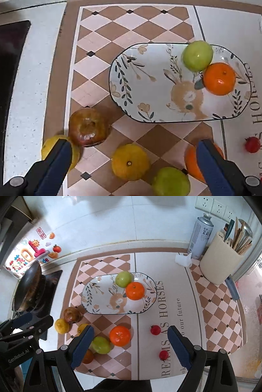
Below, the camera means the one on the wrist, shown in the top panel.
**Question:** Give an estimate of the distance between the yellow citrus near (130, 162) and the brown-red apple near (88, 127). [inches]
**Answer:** About 3.2 in.

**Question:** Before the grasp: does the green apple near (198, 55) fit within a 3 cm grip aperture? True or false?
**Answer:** False.

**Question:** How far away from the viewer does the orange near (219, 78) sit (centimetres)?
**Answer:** About 32.6 cm.

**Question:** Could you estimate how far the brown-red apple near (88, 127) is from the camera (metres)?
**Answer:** About 0.289 m.

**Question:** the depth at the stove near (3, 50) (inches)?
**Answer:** About 16.1 in.

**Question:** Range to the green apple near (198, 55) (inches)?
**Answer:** About 13.4 in.

